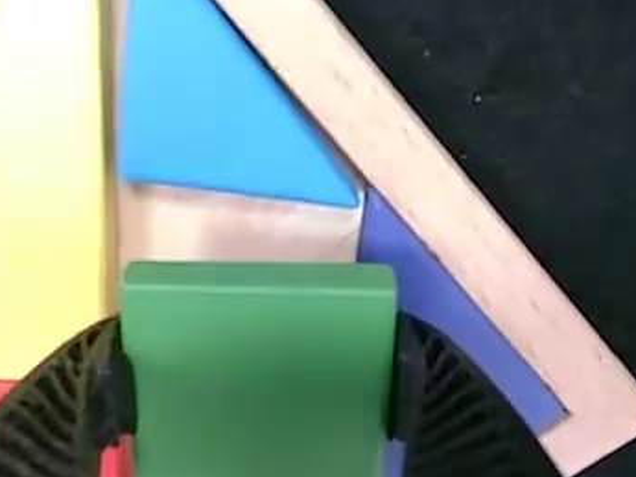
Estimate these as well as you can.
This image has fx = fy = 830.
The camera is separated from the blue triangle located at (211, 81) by 11.3 centimeters.
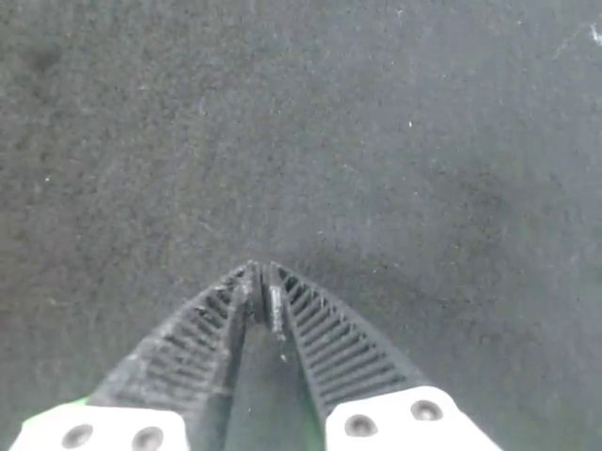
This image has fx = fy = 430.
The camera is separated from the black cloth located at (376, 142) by 16.7 centimeters.
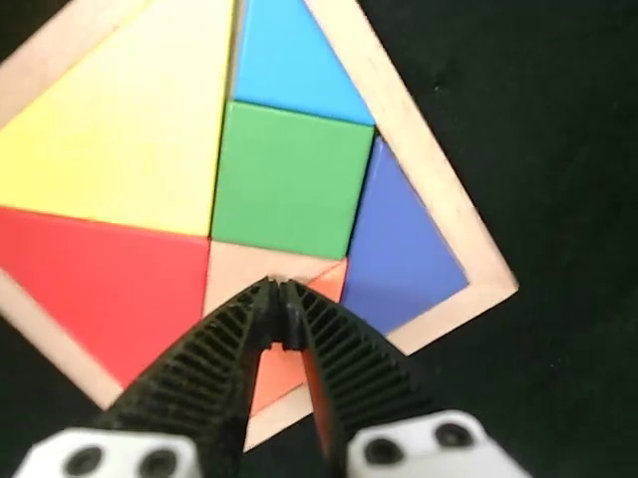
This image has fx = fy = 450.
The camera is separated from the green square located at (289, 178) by 11.5 centimeters.
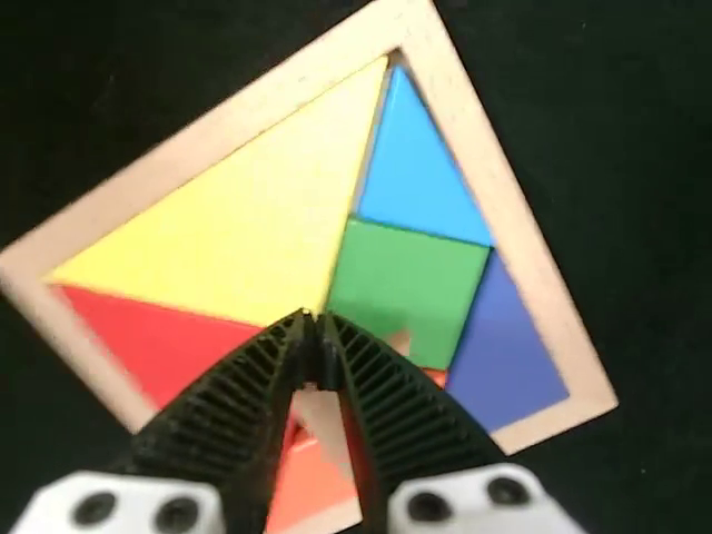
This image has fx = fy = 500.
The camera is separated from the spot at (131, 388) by 14.0 centimeters.
